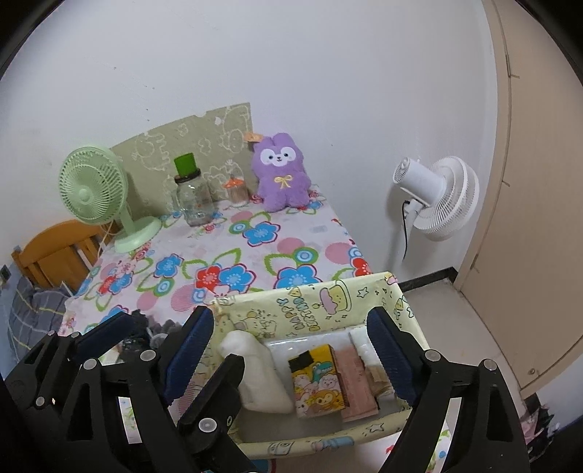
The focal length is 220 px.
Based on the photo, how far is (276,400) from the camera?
0.549ft

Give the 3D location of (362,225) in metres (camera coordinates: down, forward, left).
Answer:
(-0.091, 0.818, -0.273)

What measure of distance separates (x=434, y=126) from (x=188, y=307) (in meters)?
0.920

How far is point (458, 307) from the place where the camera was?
100.5cm

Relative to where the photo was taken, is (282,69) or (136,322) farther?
(282,69)

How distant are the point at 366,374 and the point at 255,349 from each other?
123mm

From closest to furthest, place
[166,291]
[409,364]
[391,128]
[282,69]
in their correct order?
[409,364] < [166,291] < [282,69] < [391,128]

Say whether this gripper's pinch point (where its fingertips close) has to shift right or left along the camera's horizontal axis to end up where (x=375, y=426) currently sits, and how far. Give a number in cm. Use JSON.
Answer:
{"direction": "right", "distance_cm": 6.0}

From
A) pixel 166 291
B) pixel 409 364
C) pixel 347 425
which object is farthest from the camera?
pixel 166 291

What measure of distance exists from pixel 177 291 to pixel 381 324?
377mm

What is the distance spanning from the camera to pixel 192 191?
50.2cm

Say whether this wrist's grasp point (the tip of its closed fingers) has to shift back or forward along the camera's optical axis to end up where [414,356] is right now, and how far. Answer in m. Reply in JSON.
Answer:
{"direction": "back", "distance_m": 0.060}

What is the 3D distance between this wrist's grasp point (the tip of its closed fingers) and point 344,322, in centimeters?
14.7

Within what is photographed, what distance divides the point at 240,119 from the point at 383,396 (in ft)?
2.207

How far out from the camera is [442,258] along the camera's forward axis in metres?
1.041

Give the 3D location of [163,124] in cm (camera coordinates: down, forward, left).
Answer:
(-36.0, 49.9, 36.3)

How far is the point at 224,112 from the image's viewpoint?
0.521m

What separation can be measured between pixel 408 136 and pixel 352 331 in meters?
0.696

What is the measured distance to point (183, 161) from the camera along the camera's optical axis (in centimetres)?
46.6

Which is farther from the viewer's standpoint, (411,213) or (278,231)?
(411,213)

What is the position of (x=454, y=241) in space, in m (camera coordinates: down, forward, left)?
(-0.046, 0.973, -0.888)

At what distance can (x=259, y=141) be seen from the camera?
56.2 centimetres

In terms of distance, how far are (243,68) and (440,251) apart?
119.3cm

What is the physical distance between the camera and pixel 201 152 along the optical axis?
57.8cm

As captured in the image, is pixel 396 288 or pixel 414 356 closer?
pixel 414 356

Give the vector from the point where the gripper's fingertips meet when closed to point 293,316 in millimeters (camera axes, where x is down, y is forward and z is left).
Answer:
(36, 106, -3)

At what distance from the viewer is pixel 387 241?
0.889 m
